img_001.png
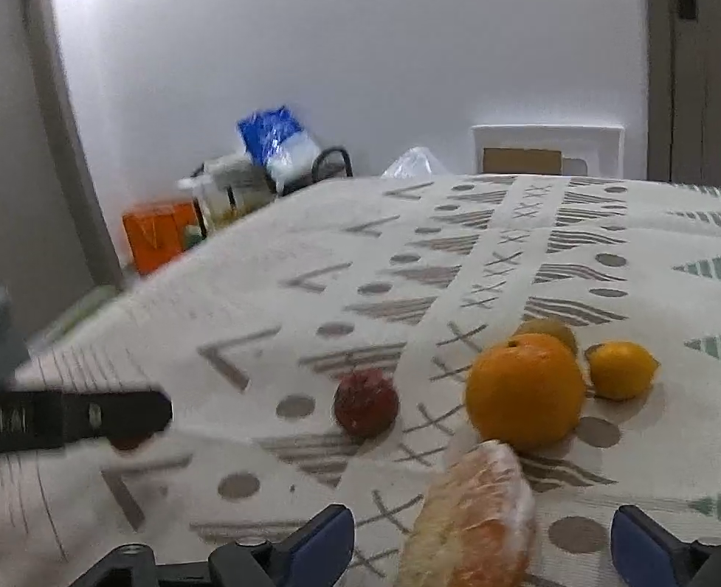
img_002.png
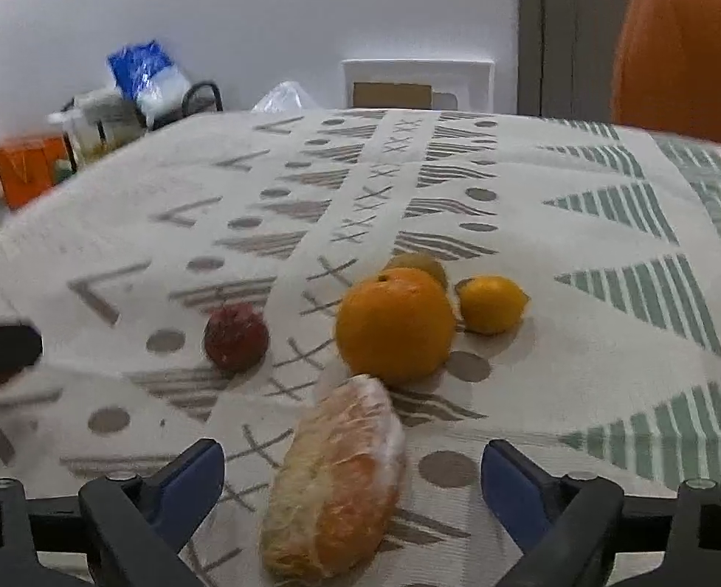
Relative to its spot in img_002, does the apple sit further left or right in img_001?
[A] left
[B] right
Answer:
B
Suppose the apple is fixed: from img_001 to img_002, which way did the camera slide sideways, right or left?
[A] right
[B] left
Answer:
A
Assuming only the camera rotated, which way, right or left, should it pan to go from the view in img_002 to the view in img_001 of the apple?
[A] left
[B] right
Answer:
A
